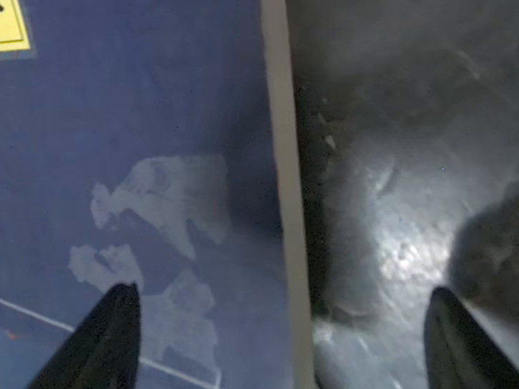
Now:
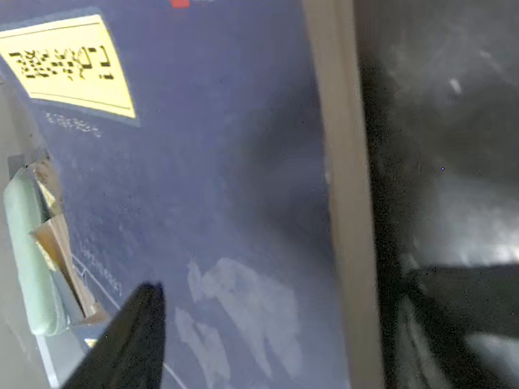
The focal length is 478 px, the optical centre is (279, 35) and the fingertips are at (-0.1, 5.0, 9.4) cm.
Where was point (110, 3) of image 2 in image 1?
out of view
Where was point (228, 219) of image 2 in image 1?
[157, 115]
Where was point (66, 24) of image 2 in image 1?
out of view
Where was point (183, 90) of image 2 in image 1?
out of view
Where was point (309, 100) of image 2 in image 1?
out of view
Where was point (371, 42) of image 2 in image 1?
out of view
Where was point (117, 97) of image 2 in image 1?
[6, 31]
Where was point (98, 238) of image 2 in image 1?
out of view
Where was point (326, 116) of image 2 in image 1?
out of view
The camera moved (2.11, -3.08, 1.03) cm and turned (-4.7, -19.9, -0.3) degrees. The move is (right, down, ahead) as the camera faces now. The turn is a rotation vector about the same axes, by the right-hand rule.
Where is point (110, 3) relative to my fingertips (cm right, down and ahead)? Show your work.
In image 1: out of view, so can't triangulate
Estimated depth ~ 12.0 cm
Right of the camera = (x - centre x) * depth / focal length = (110 - 279) * 12.0 / 478 = -4.2 cm
Down from the camera = (y - centre y) * depth / focal length = (3 - 35) * 12.0 / 478 = -0.8 cm
Offset = (right, down, depth) - fingertips = (-4.2, -0.8, 12.0) - (-0.1, 5.0, 9.4) = (-4.1, -5.8, 2.6) cm
Between the fingers? no
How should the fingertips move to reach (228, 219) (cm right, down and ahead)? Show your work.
In image 1: (157, 115)
Lens distortion: small
With the camera's turn undone = (157, 115) rotated by (4.7, 19.9, 0.3) degrees = (326, 73)
Disparity in y = 73 - 219 = -146 px
Pixels from centre = 73 - 35 = 38 px
Depth = (focal length * move down - pixels from centre * move ahead) / disparity = (478 * (-3.08) - 38 * 1.03) / (-146) = (-1472.24 - 39.14) / (-146) = -1511.38 / (-146) = 10.4 cm
Right of the camera ~ -1.1 cm
Down from the camera ~ 3.7 cm
Offset = (right, down, depth) - fingertips = (-1.1, 3.7, 10.4) - (-0.1, 5.0, 9.4) = (-1.0, -1.3, 1.0) cm
Between the fingers? maybe
